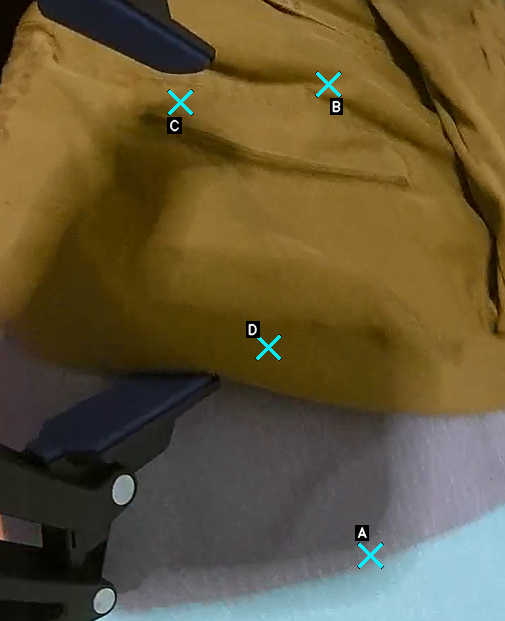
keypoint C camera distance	15 centimetres
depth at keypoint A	12 centimetres
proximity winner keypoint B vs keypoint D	keypoint D
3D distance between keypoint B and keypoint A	21 centimetres
